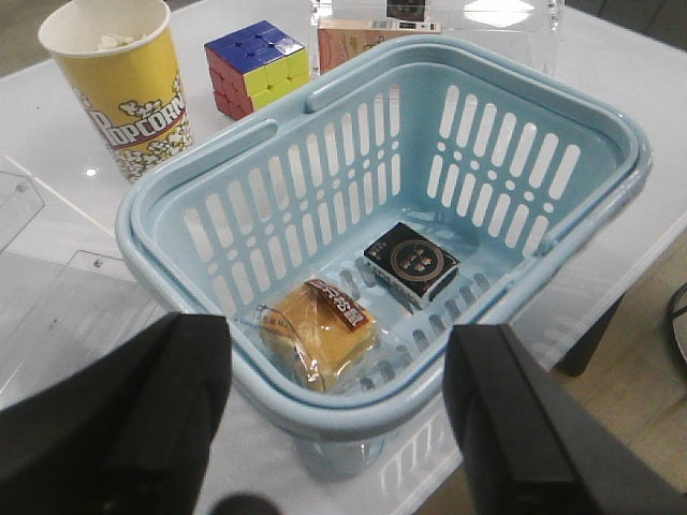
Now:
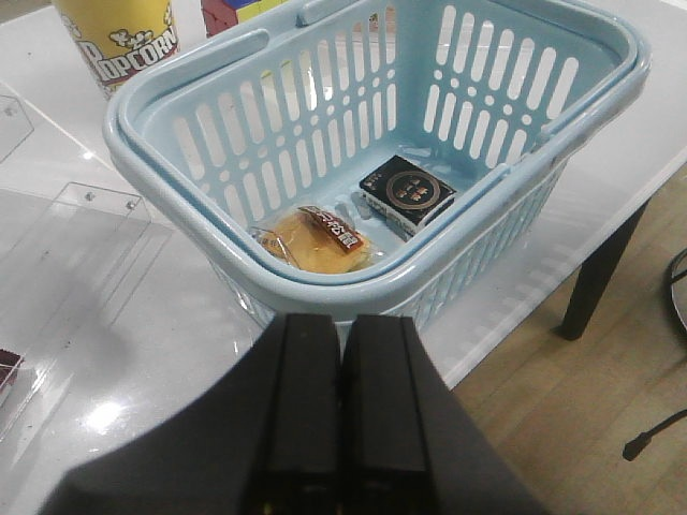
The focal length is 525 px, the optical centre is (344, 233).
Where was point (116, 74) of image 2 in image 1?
[125, 140]
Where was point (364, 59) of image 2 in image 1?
[369, 135]
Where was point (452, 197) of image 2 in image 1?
[455, 268]
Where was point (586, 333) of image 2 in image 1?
[589, 368]
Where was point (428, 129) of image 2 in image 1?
[432, 195]
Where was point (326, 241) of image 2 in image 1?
[332, 318]
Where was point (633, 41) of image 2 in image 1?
[635, 143]
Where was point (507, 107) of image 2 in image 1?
[509, 183]
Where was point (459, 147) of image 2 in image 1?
[463, 214]
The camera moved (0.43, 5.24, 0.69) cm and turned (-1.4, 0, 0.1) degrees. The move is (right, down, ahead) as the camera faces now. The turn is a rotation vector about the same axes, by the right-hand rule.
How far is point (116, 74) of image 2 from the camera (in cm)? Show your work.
Match in image 1: (125, 140)
Lens distortion: small
Corrected for the turn = (125, 140) rotated by (1.4, 0, -0.1) degrees = (124, 127)
Disparity in y = 127 - 74 = 53 px
Pixels from centre = 127 - 233 = -106 px
Depth = (focal length * move down - pixels from centre * move ahead) / disparity = (525 * 5.24 - (-106) * 0.69) / 53 = (2751 - (-73.14)) / 53 = 2824.14 / 53 = 53.3 cm
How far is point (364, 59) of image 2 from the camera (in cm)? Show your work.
Match in image 1: (369, 135)
Lens distortion: small
Corrected for the turn = (369, 135) rotated by (1.4, 0, -0.1) degrees = (369, 122)
Disparity in y = 122 - 59 = 63 px
Pixels from centre = 122 - 233 = -111 px
Depth = (focal length * move down - pixels from centre * move ahead) / disparity = (525 * 5.24 - (-111) * 0.69) / 63 = (2751 - (-76.59)) / 63 = 2827.59 / 63 = 44.9 cm
